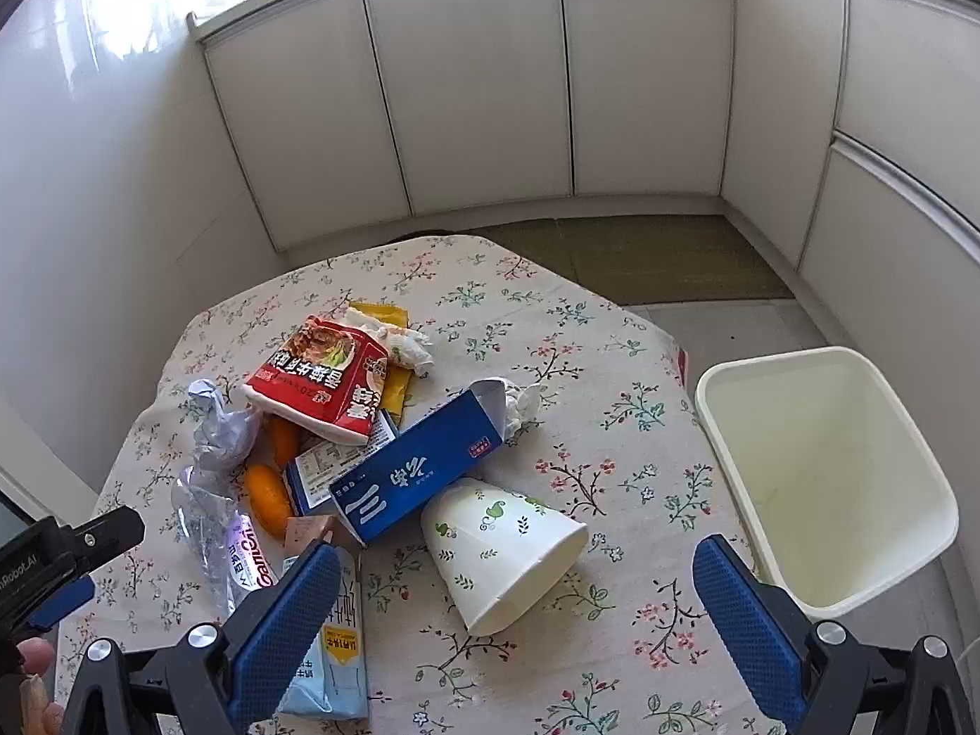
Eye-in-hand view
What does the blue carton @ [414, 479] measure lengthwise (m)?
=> About 0.104 metres
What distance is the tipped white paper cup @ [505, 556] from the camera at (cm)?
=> About 22.1 centimetres
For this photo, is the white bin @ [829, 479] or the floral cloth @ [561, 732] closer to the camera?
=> The floral cloth
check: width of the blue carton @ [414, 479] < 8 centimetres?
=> Yep
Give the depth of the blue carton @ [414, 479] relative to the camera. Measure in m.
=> About 0.239 metres
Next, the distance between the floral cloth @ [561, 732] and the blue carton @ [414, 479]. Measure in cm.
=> About 16.7 centimetres
